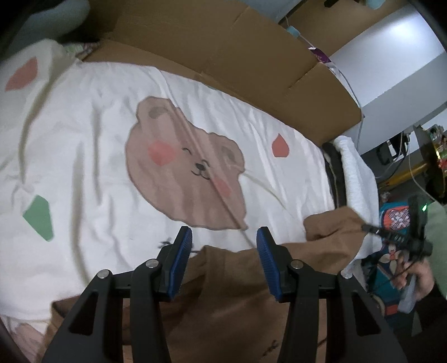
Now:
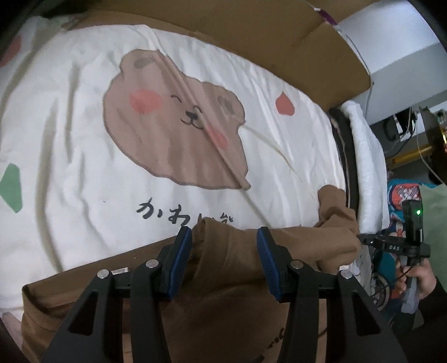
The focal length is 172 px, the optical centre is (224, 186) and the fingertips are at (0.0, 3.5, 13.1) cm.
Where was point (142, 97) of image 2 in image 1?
[158, 149]
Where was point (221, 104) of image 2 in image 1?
[224, 154]
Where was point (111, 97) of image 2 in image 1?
[131, 147]
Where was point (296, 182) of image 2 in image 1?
[288, 218]
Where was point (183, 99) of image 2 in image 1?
[192, 152]
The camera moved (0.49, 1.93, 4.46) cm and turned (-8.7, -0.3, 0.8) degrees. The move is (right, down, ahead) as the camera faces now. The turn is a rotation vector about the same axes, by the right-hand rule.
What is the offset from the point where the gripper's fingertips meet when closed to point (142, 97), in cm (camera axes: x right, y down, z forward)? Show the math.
In image 1: (158, 149)
Lens distortion: too large to triangulate
Depth by eye ≈ 15.4 cm
Right of the camera ≈ -8.9 cm
Down from the camera ≈ -9.8 cm
Offset = (right, down, depth) - fingertips = (-8.9, -9.8, 15.4) - (0.0, 3.5, 13.1) = (-8.9, -13.3, 2.3) cm
Between the fingers? no
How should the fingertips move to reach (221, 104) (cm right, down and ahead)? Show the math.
In image 1: (224, 154)
Lens distortion: too large to triangulate
Depth by eye ≈ 21.1 cm
Right of the camera ≈ -0.3 cm
Down from the camera ≈ -10.9 cm
Offset = (right, down, depth) - fingertips = (-0.3, -10.9, 21.1) - (0.0, 3.5, 13.1) = (-0.3, -14.4, 8.0) cm
Between the fingers? no
